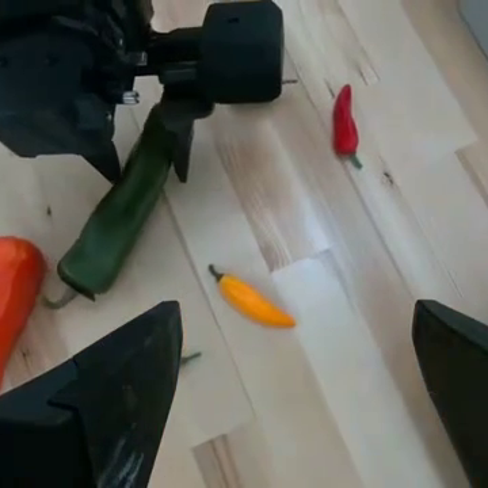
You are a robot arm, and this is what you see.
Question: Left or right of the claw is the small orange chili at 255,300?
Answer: Left

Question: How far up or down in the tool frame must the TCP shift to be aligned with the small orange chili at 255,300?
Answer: Down by 7.2cm

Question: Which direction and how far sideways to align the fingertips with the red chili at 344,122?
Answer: Right by 4.9cm

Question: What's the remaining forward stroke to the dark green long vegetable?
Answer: 15.8cm

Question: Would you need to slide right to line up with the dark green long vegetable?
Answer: No

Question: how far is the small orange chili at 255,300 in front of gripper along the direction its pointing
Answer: 15.0cm

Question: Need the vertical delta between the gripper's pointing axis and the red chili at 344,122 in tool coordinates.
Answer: Up by 2.9cm

